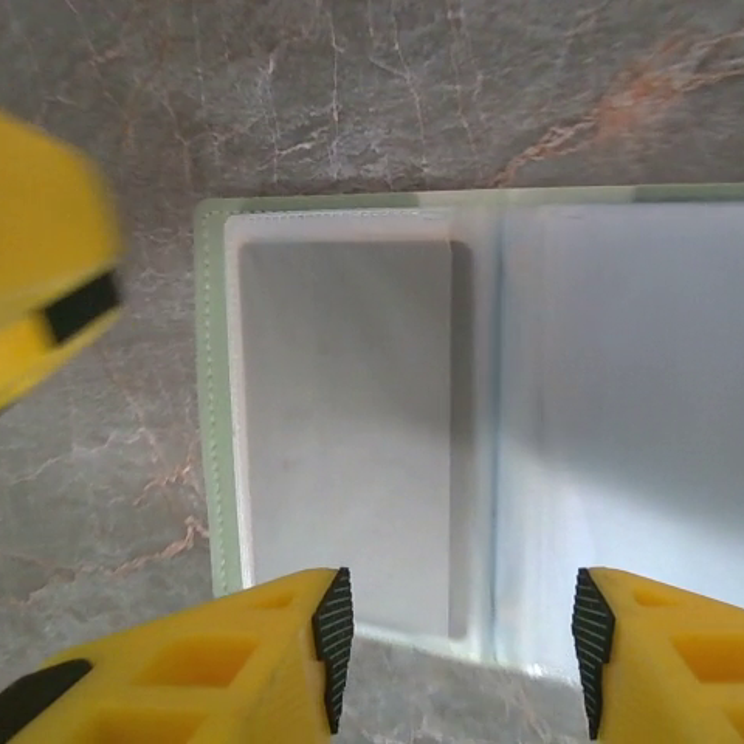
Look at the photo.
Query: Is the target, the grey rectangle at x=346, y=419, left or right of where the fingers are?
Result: left
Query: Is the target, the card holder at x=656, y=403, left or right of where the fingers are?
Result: right
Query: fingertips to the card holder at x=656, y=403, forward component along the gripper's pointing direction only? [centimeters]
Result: 2.9
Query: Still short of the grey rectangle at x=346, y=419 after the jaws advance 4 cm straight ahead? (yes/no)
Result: yes
